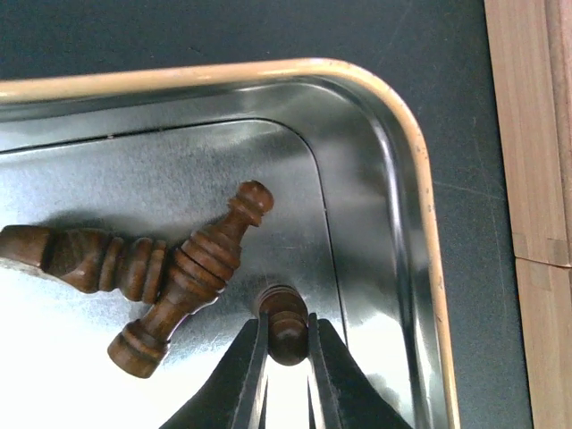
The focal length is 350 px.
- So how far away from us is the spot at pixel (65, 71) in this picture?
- Approx. 9.2 cm.
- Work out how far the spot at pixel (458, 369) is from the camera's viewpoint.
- Approx. 14.0 cm.
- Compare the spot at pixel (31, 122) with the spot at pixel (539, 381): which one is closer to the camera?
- The spot at pixel (31, 122).
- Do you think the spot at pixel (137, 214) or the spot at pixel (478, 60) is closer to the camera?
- The spot at pixel (137, 214).
